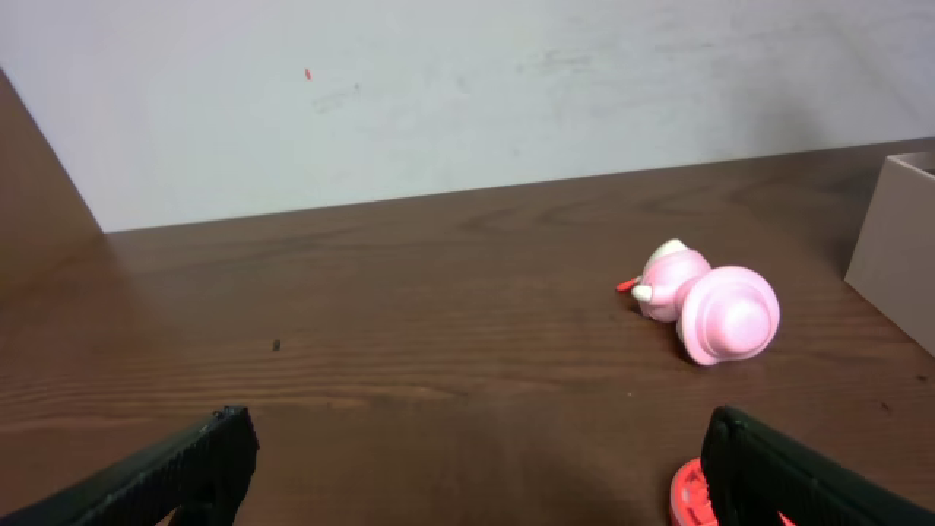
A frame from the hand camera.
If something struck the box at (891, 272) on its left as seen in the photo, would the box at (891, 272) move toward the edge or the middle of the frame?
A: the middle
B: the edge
B
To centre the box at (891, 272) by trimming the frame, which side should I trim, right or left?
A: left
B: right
A
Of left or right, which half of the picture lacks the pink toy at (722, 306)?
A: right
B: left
B
